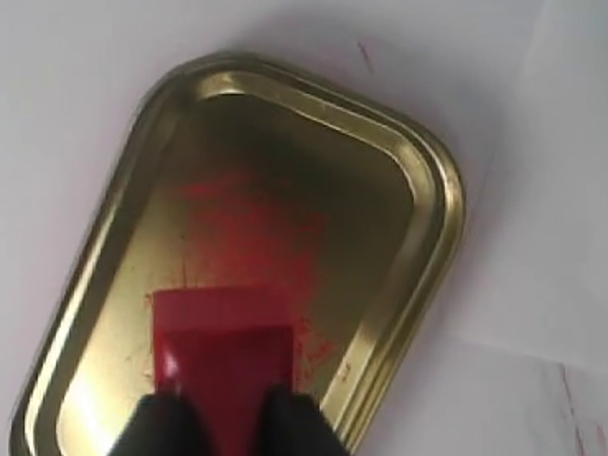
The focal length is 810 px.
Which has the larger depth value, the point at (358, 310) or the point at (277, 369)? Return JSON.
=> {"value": "point at (358, 310)"}
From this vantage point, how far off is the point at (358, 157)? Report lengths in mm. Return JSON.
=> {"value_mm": 206}
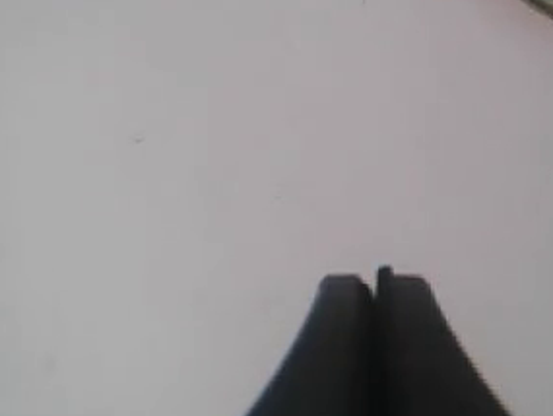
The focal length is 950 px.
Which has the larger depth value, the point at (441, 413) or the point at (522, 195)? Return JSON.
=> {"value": "point at (522, 195)"}
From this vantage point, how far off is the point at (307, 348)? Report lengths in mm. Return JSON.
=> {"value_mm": 98}
